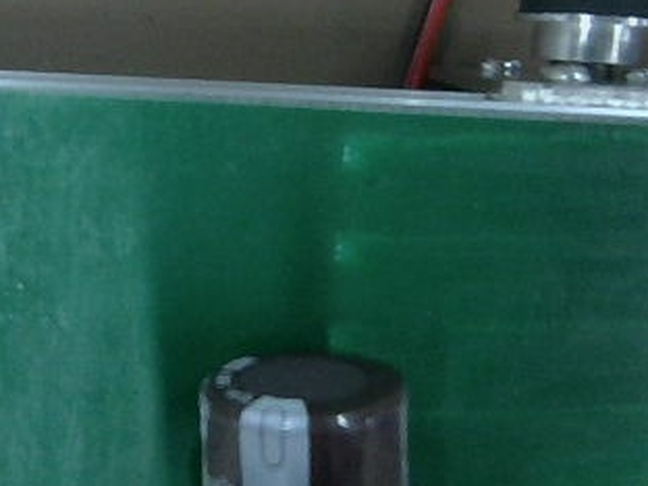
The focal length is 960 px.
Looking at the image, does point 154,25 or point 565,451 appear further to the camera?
point 154,25

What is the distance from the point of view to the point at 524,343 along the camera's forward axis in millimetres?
164

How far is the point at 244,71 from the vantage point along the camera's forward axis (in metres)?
0.213

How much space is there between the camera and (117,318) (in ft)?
0.508

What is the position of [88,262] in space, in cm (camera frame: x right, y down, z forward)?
(-3.8, 0.3, 15.2)

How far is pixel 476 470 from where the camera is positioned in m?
0.168

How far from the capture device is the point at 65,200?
5.89 inches

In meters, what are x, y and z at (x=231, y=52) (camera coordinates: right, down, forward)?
(-0.021, -0.042, 0.211)

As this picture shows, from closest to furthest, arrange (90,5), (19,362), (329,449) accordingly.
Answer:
(329,449)
(19,362)
(90,5)

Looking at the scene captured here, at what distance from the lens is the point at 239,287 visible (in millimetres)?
156

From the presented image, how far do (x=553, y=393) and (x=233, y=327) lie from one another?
0.055 meters

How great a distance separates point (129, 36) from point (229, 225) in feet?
0.245

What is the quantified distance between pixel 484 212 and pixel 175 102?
53 millimetres

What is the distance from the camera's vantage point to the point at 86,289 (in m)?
0.153

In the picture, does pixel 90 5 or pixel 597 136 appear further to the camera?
pixel 90 5

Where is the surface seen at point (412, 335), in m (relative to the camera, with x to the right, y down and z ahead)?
(0.014, 0.015, 0.161)

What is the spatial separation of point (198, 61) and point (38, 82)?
70mm

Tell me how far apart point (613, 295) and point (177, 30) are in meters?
0.107

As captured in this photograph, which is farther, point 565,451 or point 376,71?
point 376,71

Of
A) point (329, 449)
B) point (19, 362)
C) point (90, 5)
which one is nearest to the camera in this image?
point (329, 449)

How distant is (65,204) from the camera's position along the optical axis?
0.491ft

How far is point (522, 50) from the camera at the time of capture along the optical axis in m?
0.220

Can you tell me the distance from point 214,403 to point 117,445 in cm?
3.0
